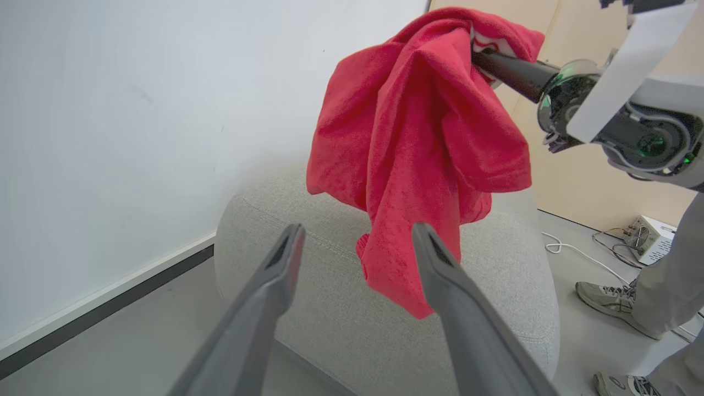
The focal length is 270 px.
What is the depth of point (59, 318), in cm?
44.9
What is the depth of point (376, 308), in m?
0.307
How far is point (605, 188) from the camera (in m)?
1.058
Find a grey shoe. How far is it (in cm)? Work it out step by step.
Position in the image: (612, 300)
Opposite edges: (615, 317), (630, 287)
Size in pixels = √((630 − 615)² + (317 − 287)²) = 34 px
True size ≈ 9.3 cm
Distance = focal length × true size / size in pixels = 270 × 9.3 / 34 = 73.9 cm
